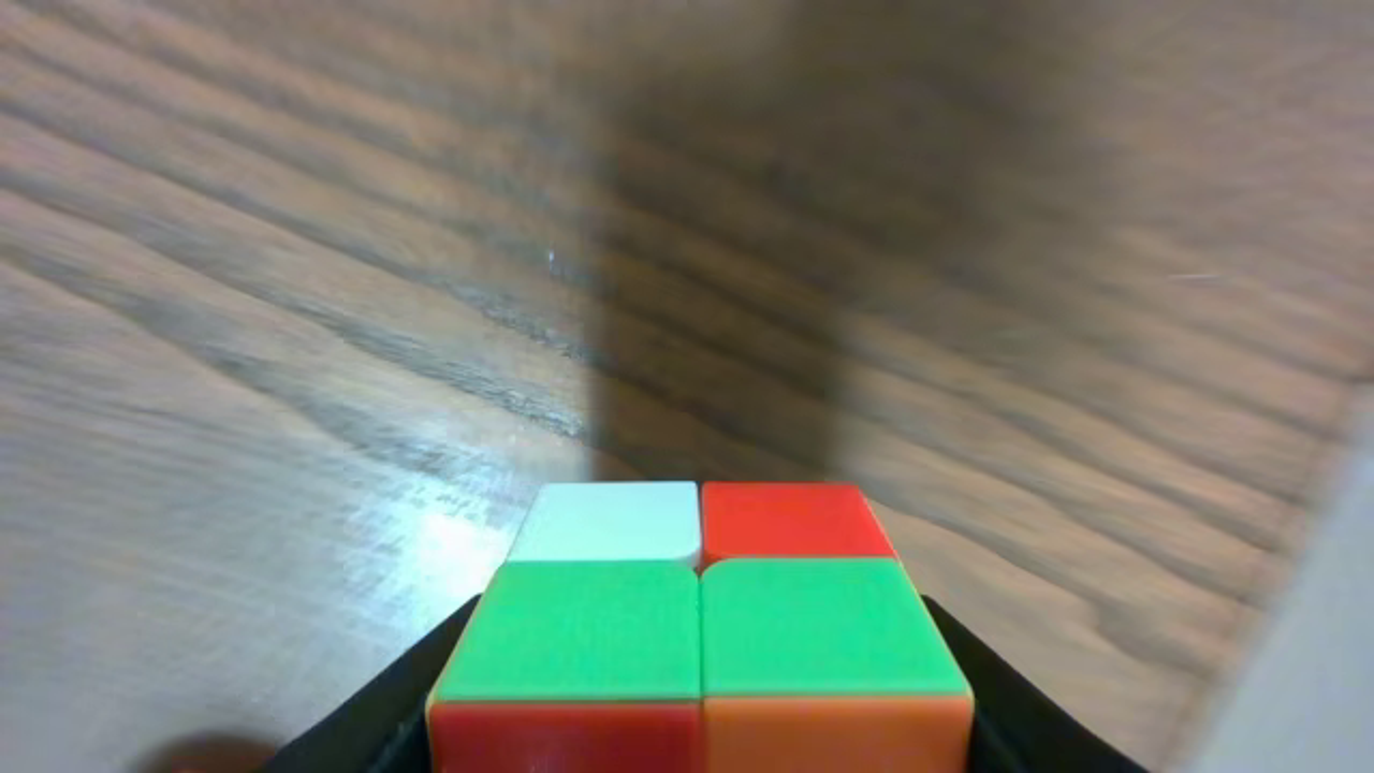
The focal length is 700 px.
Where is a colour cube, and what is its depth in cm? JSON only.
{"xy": [765, 666], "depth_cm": 6.6}
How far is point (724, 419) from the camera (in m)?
0.143
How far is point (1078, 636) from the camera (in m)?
0.159
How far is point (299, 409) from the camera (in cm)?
13.8
